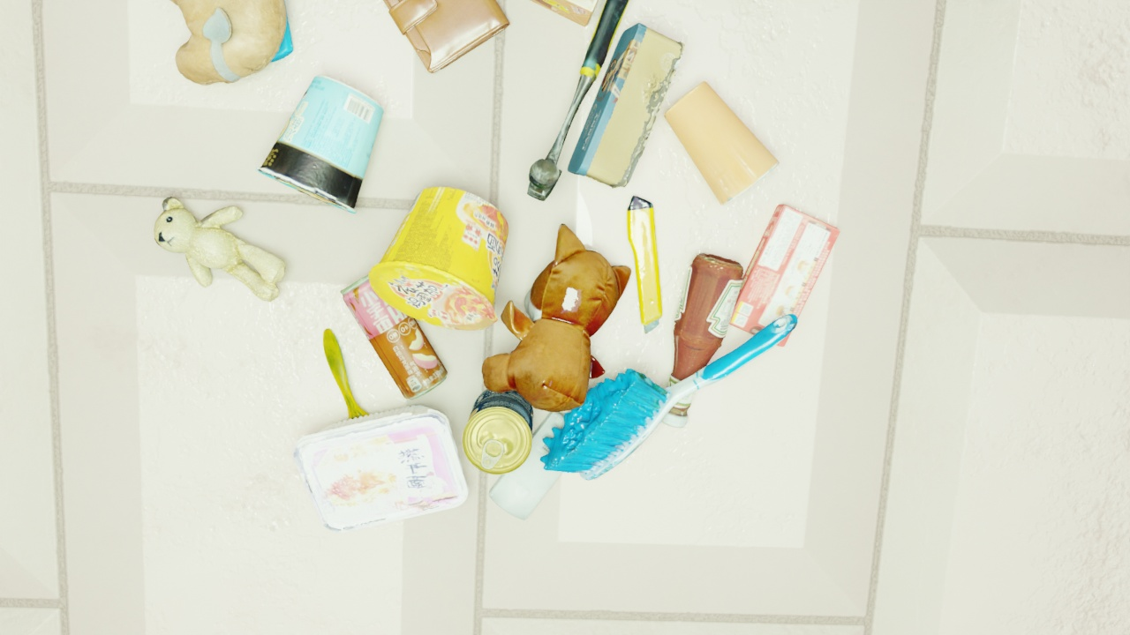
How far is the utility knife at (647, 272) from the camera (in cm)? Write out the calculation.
Edge pixels: (638, 196), (651, 330)
Physical size across the line of sight ~ 15.8 cm
Size in pixels = sqrt((651 - 638)**2 + (330 - 196)**2) = 135 px
Focal length ~ 810 px
Distance from the camera = focal length * physical size / size in pixels = 810 * 15.8 / 135 = 94.8 cm
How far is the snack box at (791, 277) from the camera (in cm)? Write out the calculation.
Edge pixels: (809, 215), (752, 333)
Physical size across the line of sight ~ 15.4 cm
Size in pixels = sqrt((809 - 752)**2 + (333 - 215)**2) = 131 px
Distance from the camera = focal length * physical size / size in pixels = 810 * 15.4 / 131 = 95.2 cm
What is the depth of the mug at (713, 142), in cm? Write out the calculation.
Edge pixels: (678, 99), (750, 186)
Physical size across the line of sight ~ 12.6 cm
Size in pixels = sqrt((750 - 678)**2 + (186 - 99)**2) = 113 px
Distance from the camera = focal length * physical size / size in pixels = 810 * 12.6 / 113 = 90.3 cm
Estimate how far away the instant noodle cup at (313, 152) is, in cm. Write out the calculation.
Edge pixels: (349, 86), (303, 193)
Physical size across the line of sight ~ 12.5 cm
Size in pixels = sqrt((349 - 303)**2 + (193 - 86)**2) = 116 px
Distance from the camera = focal length * physical size / size in pixels = 810 * 12.5 / 116 = 87.3 cm
